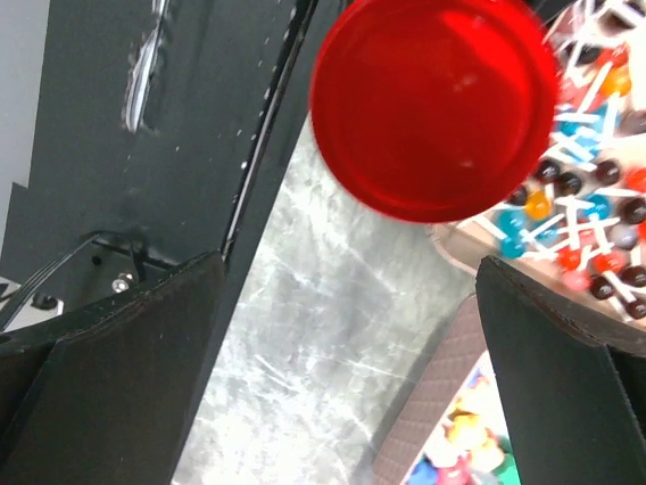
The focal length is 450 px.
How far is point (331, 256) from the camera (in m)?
0.264
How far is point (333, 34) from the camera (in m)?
0.107
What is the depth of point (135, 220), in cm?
25.7
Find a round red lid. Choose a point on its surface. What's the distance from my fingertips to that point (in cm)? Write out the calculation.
Where the fingertips would meet: pixel (346, 265), depth ≈ 14.9 cm
Round red lid: pixel (436, 83), depth ≈ 11.0 cm
Ahead = object depth − fingertip depth = 11.0 − 14.9 = -3.9 cm
Right of the fingertips ≈ 2.3 cm
Down from the fingertips ≈ -5.0 cm
Total distance = √(ahead² + right² + down²) = √((-3.9)² + 2.3² + (-5.0)²) = 6.7 cm
